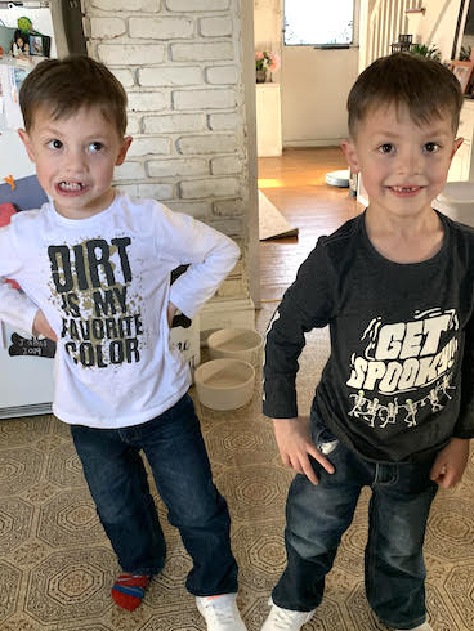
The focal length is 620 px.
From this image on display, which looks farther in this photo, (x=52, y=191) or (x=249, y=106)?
(x=249, y=106)

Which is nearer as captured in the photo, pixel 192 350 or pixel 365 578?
pixel 365 578

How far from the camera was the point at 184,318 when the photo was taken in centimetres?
134

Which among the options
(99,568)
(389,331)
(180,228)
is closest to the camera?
(389,331)

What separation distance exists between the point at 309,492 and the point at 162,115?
5.28 ft

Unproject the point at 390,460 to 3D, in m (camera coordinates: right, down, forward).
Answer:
(0.26, 0.25, 1.04)

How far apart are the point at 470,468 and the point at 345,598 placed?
0.65 metres

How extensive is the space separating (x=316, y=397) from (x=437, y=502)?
77cm

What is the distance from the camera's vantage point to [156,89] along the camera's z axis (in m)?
2.24

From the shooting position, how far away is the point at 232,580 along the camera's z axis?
4.37 feet

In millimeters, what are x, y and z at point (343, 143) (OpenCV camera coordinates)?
(161, -260, 942)

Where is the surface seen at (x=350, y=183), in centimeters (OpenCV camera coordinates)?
(93, -108, 507)

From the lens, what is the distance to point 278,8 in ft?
20.9

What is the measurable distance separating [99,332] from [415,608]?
0.84 metres

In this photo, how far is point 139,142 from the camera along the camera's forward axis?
230 centimetres

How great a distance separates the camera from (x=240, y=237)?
249 cm

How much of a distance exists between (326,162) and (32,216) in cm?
542

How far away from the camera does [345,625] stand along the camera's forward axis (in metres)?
1.34

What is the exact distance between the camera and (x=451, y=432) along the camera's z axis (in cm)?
108

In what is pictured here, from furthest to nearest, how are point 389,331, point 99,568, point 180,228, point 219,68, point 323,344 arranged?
point 323,344, point 219,68, point 99,568, point 180,228, point 389,331

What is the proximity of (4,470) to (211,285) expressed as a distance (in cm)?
111

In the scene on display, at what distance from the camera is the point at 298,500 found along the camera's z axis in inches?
45.1
